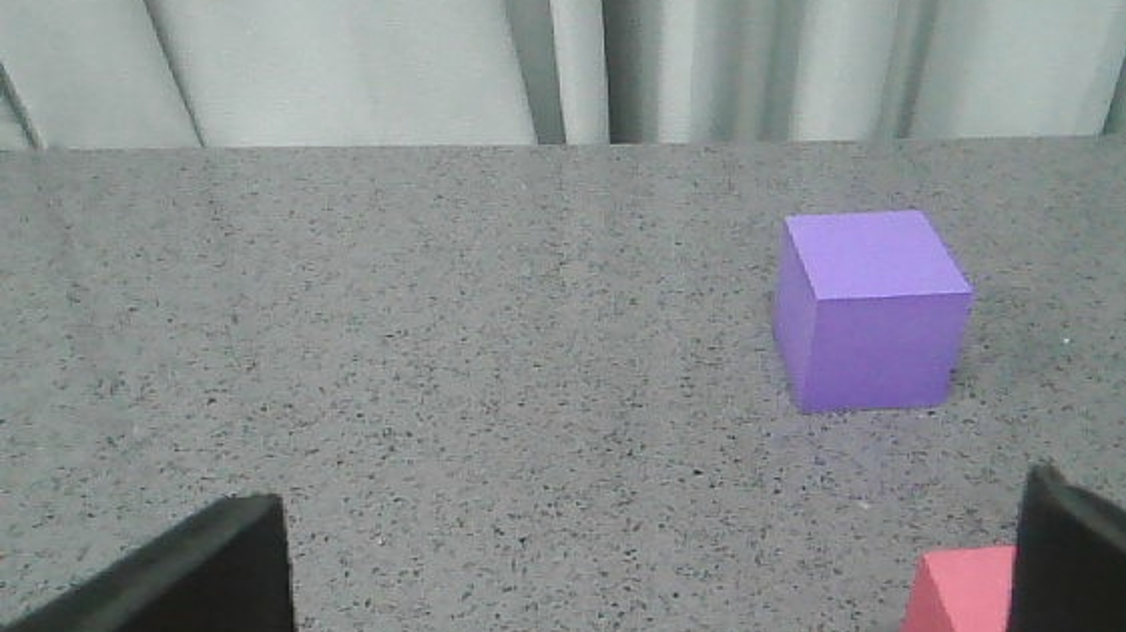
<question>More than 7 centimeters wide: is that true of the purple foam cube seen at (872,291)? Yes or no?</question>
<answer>Yes.</answer>
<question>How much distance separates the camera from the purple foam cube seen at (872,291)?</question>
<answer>37.8 centimeters.</answer>
